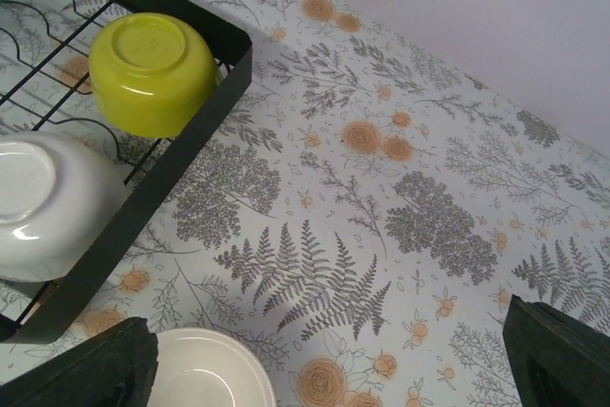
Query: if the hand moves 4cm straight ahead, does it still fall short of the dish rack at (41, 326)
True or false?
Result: True
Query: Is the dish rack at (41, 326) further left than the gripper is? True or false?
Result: True
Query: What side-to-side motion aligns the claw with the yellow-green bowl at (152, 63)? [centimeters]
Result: 14.2cm left
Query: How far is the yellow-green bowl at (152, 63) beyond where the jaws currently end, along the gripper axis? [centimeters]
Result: About 23.0cm
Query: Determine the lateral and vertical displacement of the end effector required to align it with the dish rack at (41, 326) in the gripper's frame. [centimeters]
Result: 18.3cm left, then 9.5cm down
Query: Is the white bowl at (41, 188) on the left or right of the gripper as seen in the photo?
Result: Left
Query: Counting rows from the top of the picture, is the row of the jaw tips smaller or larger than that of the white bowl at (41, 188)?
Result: Larger
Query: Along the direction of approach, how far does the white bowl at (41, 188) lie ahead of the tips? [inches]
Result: About 5.5in
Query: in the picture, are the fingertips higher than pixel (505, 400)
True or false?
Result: True
